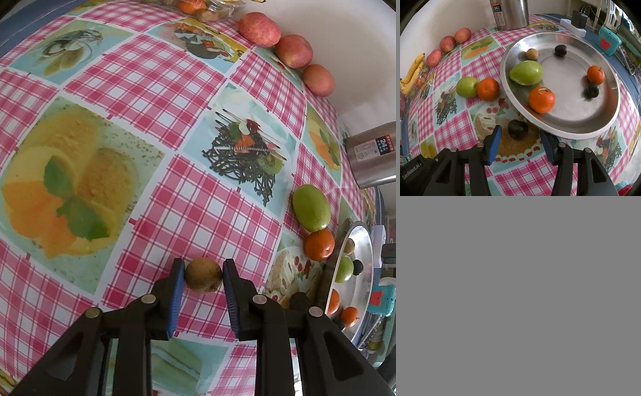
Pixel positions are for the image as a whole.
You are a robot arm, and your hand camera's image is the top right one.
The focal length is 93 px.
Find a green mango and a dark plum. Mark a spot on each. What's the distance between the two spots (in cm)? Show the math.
Green mango: pixel (526, 72), depth ≈ 12.4 cm
Dark plum: pixel (517, 129), depth ≈ 11.6 cm
Gap in the image plane ≈ 7.7 cm
Depth gap = 12.4 − 11.6 = 0.8 cm
Distance = √(gap in the image plane² + depth gap²) = √(7.7² + 0.8²) = 7.7 cm
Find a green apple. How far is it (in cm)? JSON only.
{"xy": [466, 87], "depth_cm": 13.0}
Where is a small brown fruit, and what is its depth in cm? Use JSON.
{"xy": [532, 54], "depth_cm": 16.1}
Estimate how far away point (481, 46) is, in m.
0.218
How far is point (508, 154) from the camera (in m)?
0.119
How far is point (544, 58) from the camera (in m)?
0.175
